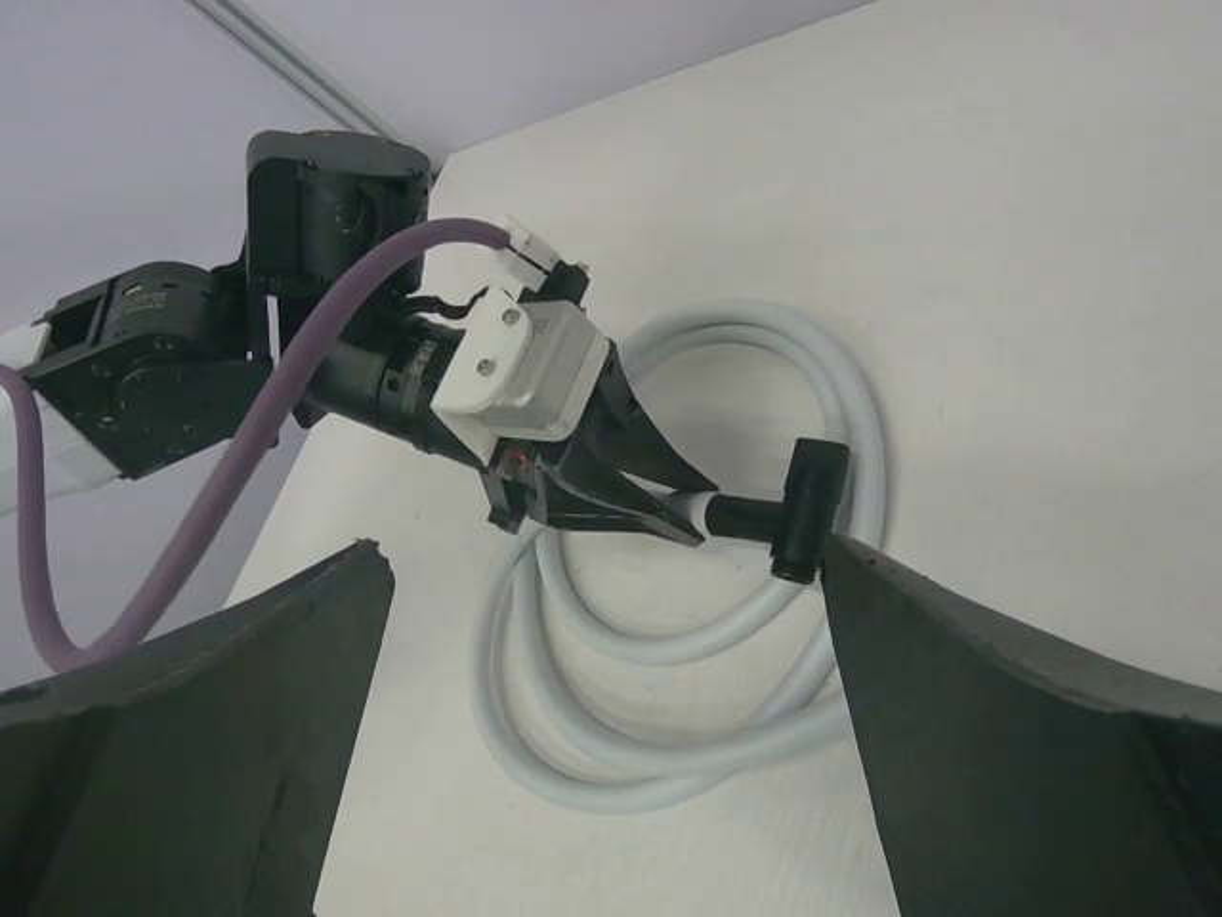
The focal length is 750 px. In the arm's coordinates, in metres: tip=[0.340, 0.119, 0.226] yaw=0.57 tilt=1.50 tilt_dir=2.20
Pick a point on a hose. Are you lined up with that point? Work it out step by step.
Hose: pixel (795, 721)
Going straight down, the gripper lands at: (959, 751)
Offset right in the picture: about -0.066 m
Offset up in the picture: about 0.022 m
Picture right, in the arm's axes = (cos(yaw), sin(yaw)) = (cos(0.57), sin(0.57)) = (0.842, 0.540)
Picture up, in the arm's axes = (-sin(yaw), cos(yaw)) = (-0.540, 0.842)
Move = offset right * picture right + offset up * picture up = -0.066 * (0.842, 0.540) + 0.022 * (-0.540, 0.842) = (-0.067, -0.017) m
Target = tip + move = (0.340, 0.119) + (-0.067, -0.017) = (0.273, 0.102) m
Length of the move = sqrt((-0.067)^2 + (-0.017)^2) = 0.069 m
Lined up (within 0.02 m)? 0.069 >= 0.02, so no
